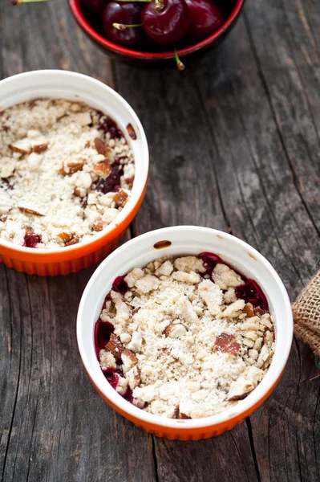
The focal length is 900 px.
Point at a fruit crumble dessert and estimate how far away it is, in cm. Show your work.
Pixel: (184, 336)
Opposite edges: (95, 342), (273, 331)
Size in pixels = √((273 − 95)² + (342 − 331)²) = 178 px
True size ≈ 8.4 cm
Distance = focal length × true size / size in pixels = 900 × 8.4 / 178 = 42.5 cm
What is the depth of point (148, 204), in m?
0.50
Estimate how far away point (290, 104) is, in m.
0.52
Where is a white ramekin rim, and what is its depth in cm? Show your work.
Pixel: (205, 420)
Opposite edges: (78, 312), (287, 357)
Size in pixels = √((287 − 78)² + (357 − 312)²) = 214 px
True size ≈ 9.5 cm
Distance = focal length × true size / size in pixels = 900 × 9.5 / 214 = 40.0 cm
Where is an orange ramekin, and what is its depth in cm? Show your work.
Pixel: (176, 248)
Opposite edges: (176, 226), (196, 439)
Size in pixels = √((196 − 176)² + (439 − 226)²) = 214 px
True size ≈ 10.1 cm
Distance = focal length × true size / size in pixels = 900 × 10.1 / 214 = 42.5 cm
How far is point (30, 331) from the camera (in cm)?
46.6
